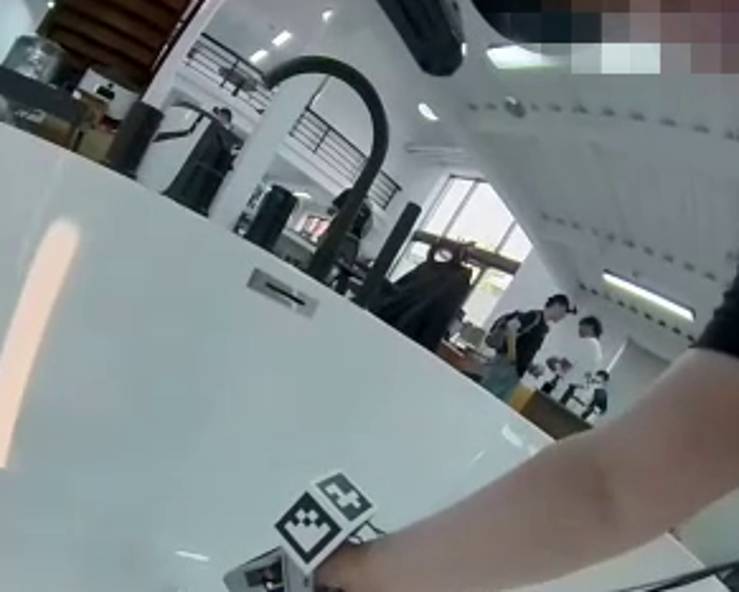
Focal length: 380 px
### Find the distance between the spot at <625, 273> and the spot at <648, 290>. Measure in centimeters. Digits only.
32.9

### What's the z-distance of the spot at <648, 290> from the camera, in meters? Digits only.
3.924

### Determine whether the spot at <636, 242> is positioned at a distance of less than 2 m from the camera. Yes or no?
No

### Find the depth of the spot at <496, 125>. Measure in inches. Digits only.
144.6

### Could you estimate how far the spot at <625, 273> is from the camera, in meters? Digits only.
4.148

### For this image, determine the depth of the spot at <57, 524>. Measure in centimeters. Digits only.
31.5

